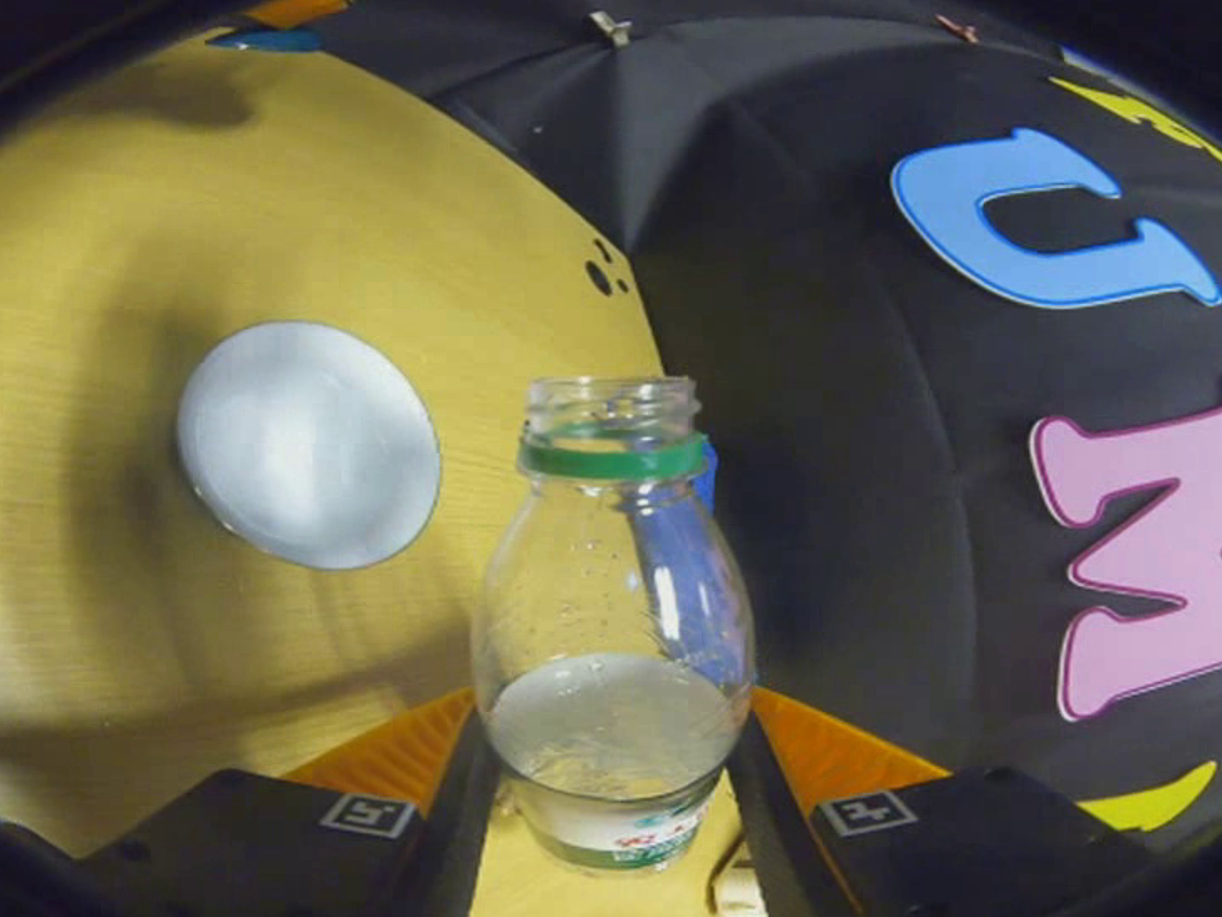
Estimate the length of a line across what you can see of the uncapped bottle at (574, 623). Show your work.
Real span ~ 5.9 cm
Endpoints: (477, 623), (751, 623)
Span in pixels = 751 - 477 = 274 px
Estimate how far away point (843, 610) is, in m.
0.438
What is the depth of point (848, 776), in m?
0.085
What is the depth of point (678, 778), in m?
0.103
